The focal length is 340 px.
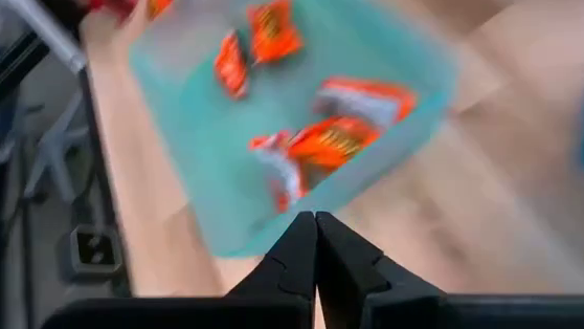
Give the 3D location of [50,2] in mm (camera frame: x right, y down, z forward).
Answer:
(-367, -246, 506)

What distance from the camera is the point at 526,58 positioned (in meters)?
0.237

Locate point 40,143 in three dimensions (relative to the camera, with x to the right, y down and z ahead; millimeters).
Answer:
(-1445, -123, 1906)

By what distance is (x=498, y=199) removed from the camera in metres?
0.218

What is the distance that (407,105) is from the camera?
0.244 meters

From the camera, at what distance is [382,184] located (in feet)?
0.830

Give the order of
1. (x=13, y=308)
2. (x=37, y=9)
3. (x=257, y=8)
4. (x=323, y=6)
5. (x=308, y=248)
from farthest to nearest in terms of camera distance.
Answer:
(x=13, y=308) → (x=37, y=9) → (x=257, y=8) → (x=323, y=6) → (x=308, y=248)

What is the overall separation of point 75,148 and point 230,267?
77.31 inches

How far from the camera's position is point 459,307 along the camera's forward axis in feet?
0.114

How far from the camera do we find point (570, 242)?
195 mm

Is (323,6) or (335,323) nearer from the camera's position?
(335,323)

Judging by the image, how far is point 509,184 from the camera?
21.8 cm

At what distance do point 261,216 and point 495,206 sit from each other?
0.564 feet

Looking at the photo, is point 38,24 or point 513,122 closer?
point 513,122

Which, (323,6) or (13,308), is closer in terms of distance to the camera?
(323,6)

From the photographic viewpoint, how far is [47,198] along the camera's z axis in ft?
6.492

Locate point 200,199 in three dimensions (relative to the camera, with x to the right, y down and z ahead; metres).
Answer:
(-0.088, 0.033, 0.323)

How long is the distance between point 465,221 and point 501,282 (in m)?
0.040

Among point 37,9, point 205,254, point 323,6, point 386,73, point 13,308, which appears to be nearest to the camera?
point 386,73

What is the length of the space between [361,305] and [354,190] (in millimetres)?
190

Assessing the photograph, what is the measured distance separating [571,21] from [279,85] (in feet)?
0.729

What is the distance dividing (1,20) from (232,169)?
22.03 inches

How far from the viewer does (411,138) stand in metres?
0.240
